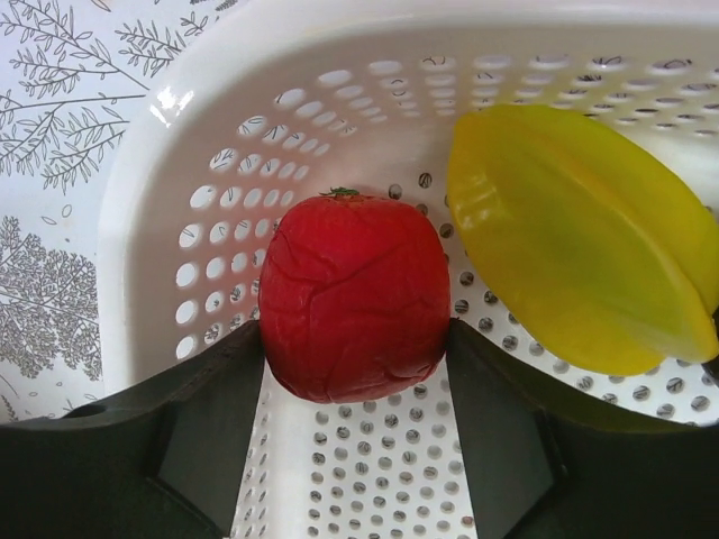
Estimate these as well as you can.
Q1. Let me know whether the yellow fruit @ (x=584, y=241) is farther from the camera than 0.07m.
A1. Yes

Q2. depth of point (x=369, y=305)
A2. 0.120m.

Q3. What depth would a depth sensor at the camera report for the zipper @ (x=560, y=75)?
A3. No zipper in view, so I can't say.

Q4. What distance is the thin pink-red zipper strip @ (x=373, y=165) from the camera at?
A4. No thin pink-red zipper strip in view, so I can't say.

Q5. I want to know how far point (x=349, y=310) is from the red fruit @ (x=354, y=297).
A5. Around 0.004m.

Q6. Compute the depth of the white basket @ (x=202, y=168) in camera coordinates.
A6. About 0.107m.

